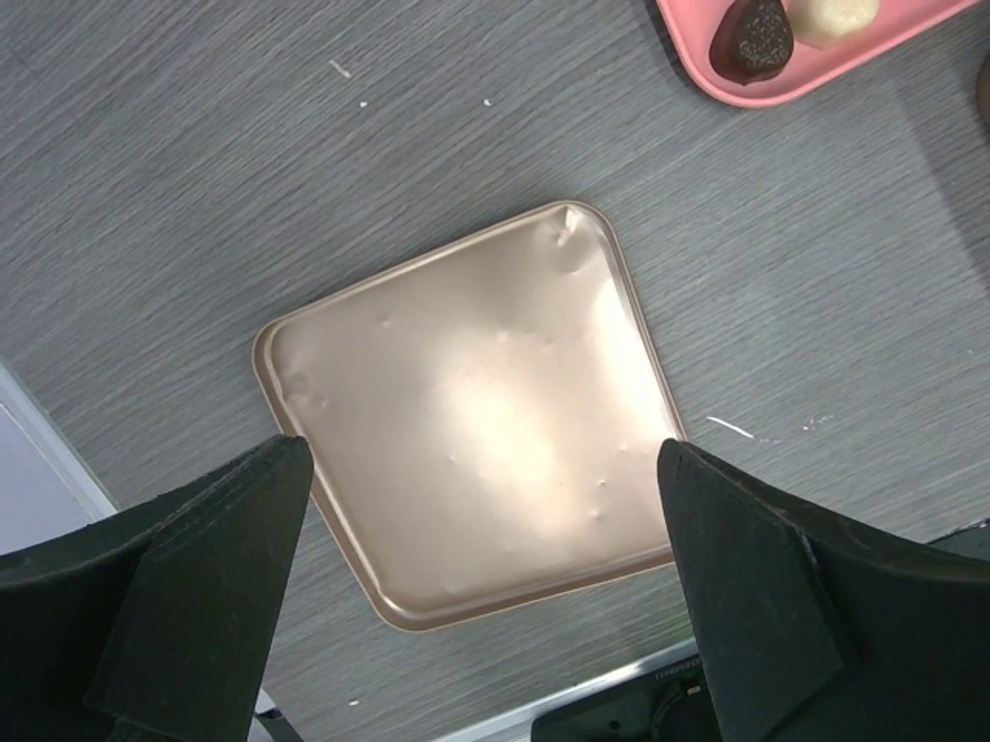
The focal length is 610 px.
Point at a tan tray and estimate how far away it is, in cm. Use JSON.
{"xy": [475, 393], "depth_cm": 30.0}
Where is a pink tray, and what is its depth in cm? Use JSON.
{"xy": [692, 22], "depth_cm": 24.3}
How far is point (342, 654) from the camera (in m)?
0.356
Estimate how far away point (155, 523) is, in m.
0.089
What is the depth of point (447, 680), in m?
0.352
